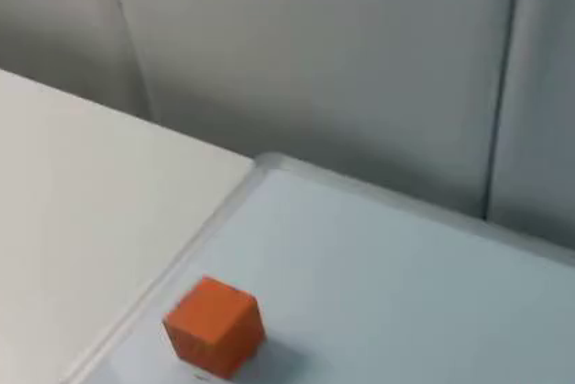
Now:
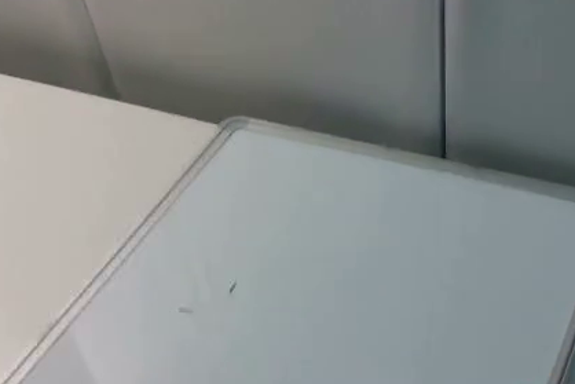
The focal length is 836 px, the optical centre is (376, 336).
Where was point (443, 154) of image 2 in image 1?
[484, 215]
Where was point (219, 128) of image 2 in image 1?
[253, 164]
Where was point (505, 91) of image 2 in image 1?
[556, 162]
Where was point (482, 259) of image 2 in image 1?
[518, 340]
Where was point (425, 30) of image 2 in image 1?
[478, 94]
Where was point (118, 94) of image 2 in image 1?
[152, 108]
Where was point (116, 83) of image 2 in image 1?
[150, 97]
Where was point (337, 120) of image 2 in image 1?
[377, 164]
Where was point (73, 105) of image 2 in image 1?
[105, 123]
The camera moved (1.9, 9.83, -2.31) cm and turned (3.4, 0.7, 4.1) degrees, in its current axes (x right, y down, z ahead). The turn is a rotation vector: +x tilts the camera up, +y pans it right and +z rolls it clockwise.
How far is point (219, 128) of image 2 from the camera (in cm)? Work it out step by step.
In image 1: (253, 164)
Lens distortion: small
Corrected for the turn = (253, 164) rotated by (-3.4, -0.7, -4.1) degrees = (234, 224)
Disparity in y = 224 - 128 = 96 px
Pixels from centre = 224 - 336 = -112 px
Depth = (focal length * move down - pixels from centre * move ahead) / disparity = (836 * 9.83 - (-112) * (-2.31)) / 96 = (8217.88 - 258.72) / 96 = 7959.16 / 96 = 82.9 cm
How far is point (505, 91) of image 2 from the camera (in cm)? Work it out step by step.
In image 1: (556, 162)
Lens distortion: small
Corrected for the turn = (556, 162) rotated by (-3.4, -0.7, -4.1) degrees = (532, 202)
Disparity in y = 202 - 91 = 111 px
Pixels from centre = 202 - 336 = -134 px
Depth = (focal length * move down - pixels from centre * move ahead) / disparity = (836 * 9.83 - (-134) * (-2.31)) / 111 = (8217.88 - 309.54) / 111 = 7908.34 / 111 = 71.2 cm
